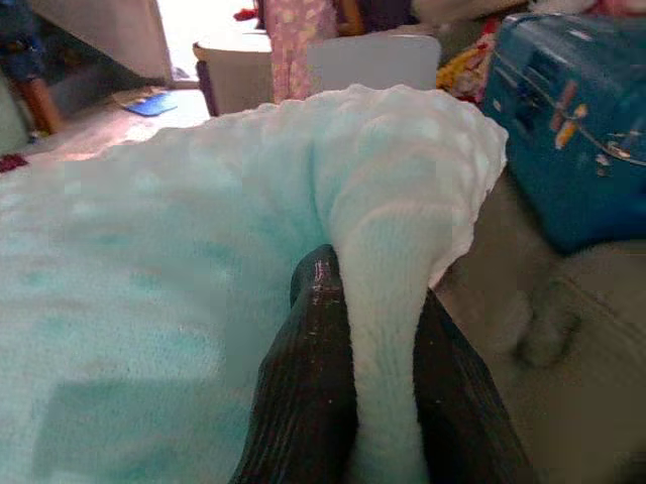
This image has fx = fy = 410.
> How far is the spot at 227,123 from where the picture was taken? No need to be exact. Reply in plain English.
It's roughly 6 inches from the lens.
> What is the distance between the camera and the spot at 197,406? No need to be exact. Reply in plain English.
Close to 3 inches.
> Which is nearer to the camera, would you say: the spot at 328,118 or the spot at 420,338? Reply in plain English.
Pretty sure it's the spot at 420,338.
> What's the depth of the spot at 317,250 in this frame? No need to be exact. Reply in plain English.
3 inches or so.
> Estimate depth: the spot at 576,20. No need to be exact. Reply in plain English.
I'd say 32 inches.
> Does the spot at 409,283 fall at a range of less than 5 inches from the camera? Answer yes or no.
Yes
